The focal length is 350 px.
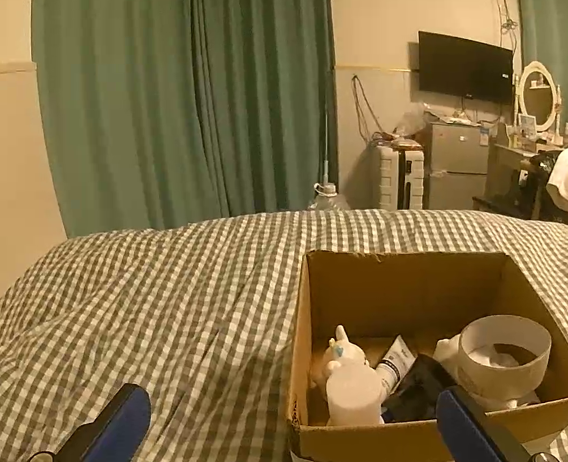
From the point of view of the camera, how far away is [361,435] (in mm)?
161

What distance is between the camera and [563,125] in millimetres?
1958

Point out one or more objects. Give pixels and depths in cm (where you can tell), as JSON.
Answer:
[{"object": "open cardboard box", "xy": [420, 445], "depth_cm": 16.2}, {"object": "checked bed cover", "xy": [193, 332], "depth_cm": 41.3}, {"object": "small white plush toy", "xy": [344, 354], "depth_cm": 26.4}, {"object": "white tube", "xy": [394, 363], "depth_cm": 28.9}, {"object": "white bowl-shaped holder", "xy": [504, 360]}, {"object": "white cylinder", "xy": [352, 400], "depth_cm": 16.9}]

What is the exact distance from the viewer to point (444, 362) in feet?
0.871

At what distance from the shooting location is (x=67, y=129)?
0.943 meters

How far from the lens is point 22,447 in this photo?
0.787ft

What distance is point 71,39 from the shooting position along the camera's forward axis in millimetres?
898

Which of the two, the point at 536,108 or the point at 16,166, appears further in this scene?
the point at 536,108

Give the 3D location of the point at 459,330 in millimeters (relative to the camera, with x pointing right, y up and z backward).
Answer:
(197, -106, -344)

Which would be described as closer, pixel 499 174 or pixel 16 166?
pixel 16 166

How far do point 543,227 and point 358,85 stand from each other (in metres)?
1.843

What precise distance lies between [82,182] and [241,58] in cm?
161.1

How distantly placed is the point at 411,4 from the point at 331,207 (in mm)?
1592

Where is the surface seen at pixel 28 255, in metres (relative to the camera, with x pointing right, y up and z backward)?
(-0.625, -0.032, -0.684)

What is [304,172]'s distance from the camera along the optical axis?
8.054 feet

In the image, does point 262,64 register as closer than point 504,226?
No

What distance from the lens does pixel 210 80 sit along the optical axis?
2.242m

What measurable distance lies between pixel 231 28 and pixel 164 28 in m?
0.589
